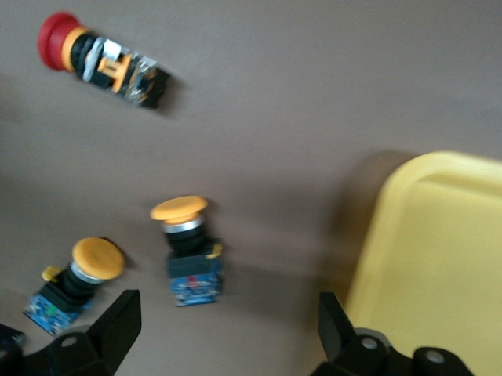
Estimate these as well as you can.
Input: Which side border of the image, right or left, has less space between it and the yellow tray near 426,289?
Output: Right
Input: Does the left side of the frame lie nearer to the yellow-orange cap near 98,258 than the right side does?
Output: Yes
